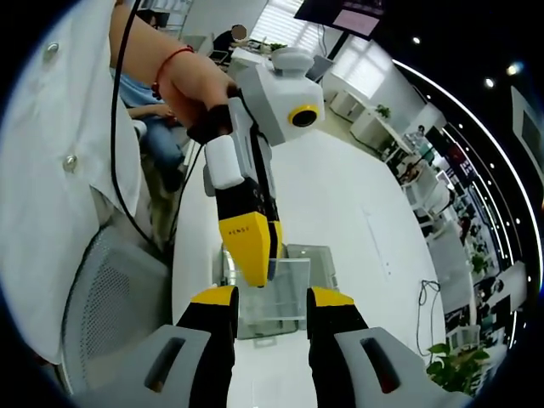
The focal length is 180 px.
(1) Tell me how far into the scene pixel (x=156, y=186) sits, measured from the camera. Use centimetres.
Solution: Estimated at 101.4 centimetres.
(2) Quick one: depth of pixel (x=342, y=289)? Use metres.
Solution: It's about 0.371 metres away.
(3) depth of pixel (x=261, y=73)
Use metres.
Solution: Maybe 0.114 metres.
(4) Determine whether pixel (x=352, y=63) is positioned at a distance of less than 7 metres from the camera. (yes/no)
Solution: yes
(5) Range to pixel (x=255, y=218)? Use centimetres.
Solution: That's 10.9 centimetres.
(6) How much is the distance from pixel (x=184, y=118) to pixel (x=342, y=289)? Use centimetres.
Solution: I'd say 43.8 centimetres.
